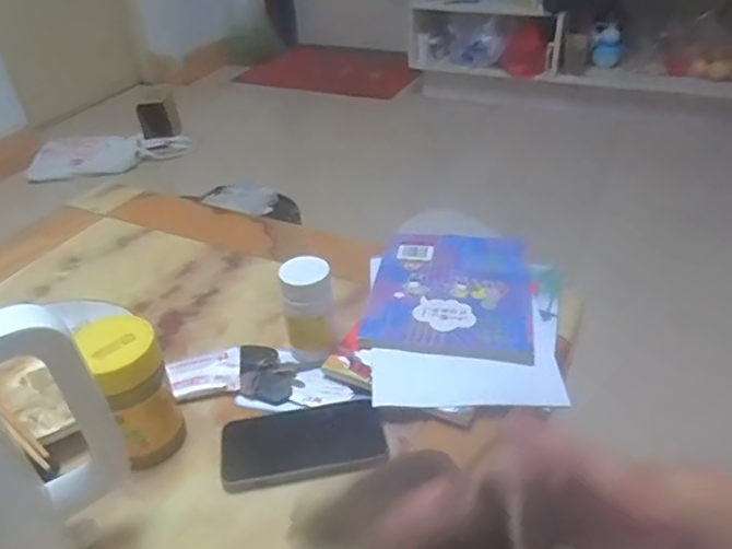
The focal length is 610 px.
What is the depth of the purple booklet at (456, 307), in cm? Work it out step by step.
Edges: (360, 322), (532, 322)
Physical size across the view ~ 19.9 cm
Size in the image = 532 - 360 = 172 px
Depth = focal length * physical size / size in the image = 610 * 19.9 / 172 = 70.6 cm
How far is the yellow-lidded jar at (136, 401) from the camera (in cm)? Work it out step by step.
Edges: (106, 316), (169, 457)
Physical size across the view ~ 13.6 cm
Size in the image = sqrt((169 - 106)**2 + (457 - 316)**2) = 154 px
Depth = focal length * physical size / size in the image = 610 * 13.6 / 154 = 53.9 cm
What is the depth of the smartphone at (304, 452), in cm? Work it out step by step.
Edges: (220, 459), (383, 430)
Physical size across the view ~ 15.0 cm
Size in the image = sqrt((383 - 220)**2 + (459 - 430)**2) = 166 px
Depth = focal length * physical size / size in the image = 610 * 15.0 / 166 = 55.1 cm
